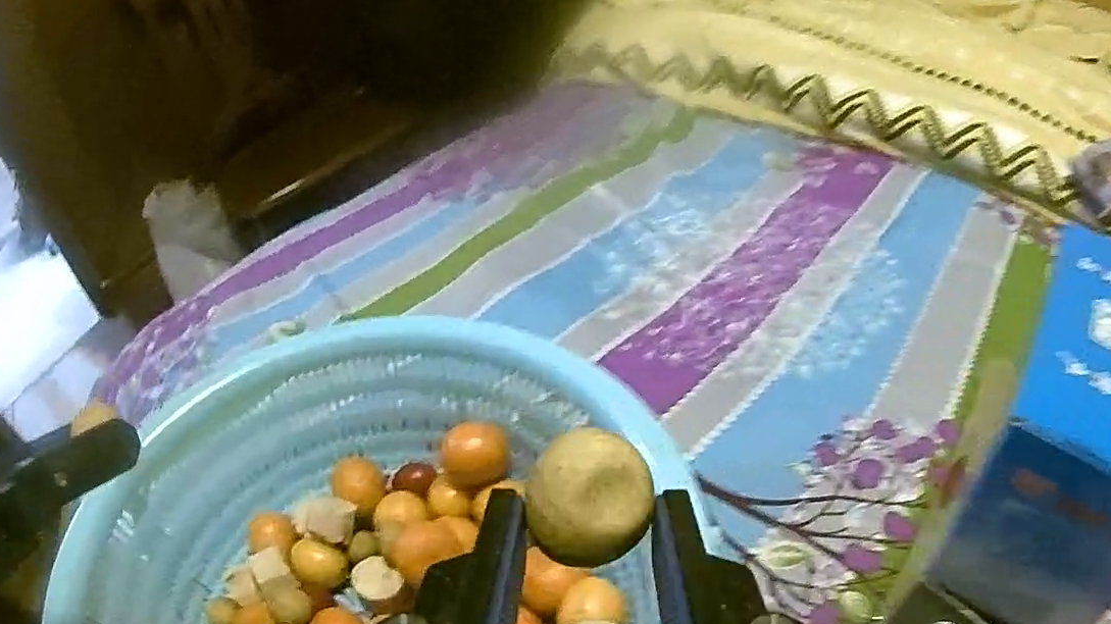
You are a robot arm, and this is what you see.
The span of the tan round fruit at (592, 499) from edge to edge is 2.4 cm.
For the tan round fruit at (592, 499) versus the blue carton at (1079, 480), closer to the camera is the tan round fruit.
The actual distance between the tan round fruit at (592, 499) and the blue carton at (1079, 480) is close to 16.7 cm.
